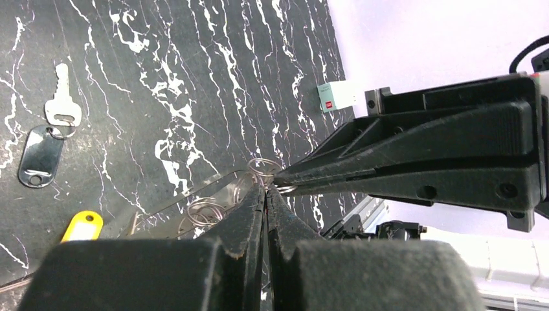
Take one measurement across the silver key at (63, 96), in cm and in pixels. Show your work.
True size ~ 5.3 cm
Edges: (63, 63), (63, 125)
Apparent size = 125 - 63 = 62 px
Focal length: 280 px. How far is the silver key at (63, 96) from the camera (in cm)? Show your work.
Distance = focal length * true size / apparent size = 280 * 5.3 / 62 = 23.9 cm
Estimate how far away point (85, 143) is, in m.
0.235
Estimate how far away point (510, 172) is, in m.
0.125
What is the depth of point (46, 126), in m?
0.214
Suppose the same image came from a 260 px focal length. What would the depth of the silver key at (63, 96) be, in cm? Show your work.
Distance = focal length * true size / apparent size = 260 * 5.3 / 62 = 22.2 cm
